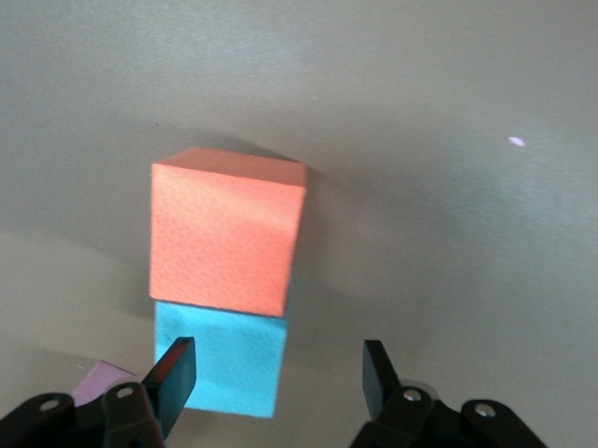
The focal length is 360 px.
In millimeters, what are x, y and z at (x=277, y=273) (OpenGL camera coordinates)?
(-11, -19, -153)

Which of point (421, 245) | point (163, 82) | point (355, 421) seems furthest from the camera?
point (355, 421)

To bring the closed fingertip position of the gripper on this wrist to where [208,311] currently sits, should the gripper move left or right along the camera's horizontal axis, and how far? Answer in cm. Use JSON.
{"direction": "left", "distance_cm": 3.1}

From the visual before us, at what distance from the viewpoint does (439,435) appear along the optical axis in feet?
0.331

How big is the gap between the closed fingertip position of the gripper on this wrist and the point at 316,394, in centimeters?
10.4

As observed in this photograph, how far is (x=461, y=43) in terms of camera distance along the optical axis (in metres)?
0.178

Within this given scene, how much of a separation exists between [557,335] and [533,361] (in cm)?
2.4

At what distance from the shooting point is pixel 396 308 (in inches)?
8.97

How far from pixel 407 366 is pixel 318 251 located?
0.340ft

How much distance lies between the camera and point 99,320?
0.233m

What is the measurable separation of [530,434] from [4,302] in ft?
0.934

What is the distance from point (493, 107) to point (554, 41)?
40mm

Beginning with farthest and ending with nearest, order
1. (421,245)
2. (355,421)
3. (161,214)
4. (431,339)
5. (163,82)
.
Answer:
1. (355,421)
2. (431,339)
3. (421,245)
4. (163,82)
5. (161,214)

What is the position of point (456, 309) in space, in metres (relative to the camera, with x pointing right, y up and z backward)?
(0.097, -0.051, -0.227)

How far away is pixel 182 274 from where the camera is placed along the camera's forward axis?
0.154 metres

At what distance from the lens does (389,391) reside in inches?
4.59

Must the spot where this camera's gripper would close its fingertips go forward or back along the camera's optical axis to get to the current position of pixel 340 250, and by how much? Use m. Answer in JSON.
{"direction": "forward", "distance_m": 0.051}

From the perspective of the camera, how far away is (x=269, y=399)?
0.577ft

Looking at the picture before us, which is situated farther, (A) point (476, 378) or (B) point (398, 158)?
(A) point (476, 378)

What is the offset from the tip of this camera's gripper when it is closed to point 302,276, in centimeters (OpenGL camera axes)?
(1.1, 3.3, -5.7)

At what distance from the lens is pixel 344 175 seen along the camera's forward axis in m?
0.200

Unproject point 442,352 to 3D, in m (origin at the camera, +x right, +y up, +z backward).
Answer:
(0.093, -0.082, -0.238)

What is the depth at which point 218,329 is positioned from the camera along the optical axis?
163mm

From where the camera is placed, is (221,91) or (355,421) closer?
(221,91)

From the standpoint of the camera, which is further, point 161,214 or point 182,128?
point 182,128

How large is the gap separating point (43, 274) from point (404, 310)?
22.6 cm

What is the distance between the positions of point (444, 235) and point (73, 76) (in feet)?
0.719
